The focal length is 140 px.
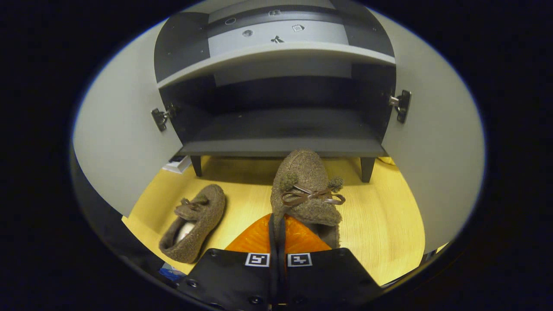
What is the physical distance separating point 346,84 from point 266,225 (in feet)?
1.603

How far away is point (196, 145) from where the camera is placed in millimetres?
287

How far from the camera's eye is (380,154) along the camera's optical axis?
0.201m

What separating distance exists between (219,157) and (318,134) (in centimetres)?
32.9

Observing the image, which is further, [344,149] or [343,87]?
[343,87]

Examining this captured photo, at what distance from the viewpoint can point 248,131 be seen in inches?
12.10

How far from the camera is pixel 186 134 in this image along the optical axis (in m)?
0.305

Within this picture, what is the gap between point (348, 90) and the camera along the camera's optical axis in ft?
1.208

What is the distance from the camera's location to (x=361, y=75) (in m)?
0.252

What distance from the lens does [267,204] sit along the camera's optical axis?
0.920 ft

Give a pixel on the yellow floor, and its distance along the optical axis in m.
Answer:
[380,224], 0.193 m

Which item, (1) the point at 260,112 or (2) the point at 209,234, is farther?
(1) the point at 260,112

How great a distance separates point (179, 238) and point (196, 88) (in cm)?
43.9

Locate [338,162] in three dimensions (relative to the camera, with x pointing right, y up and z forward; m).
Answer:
(0.173, -0.011, 0.368)

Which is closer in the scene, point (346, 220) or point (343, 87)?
point (346, 220)

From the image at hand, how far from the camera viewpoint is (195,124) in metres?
0.338

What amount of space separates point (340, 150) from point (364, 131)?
0.109m

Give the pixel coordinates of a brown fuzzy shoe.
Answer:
(304, 185)

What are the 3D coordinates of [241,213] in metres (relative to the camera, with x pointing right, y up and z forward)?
(-0.075, -0.131, 0.264)
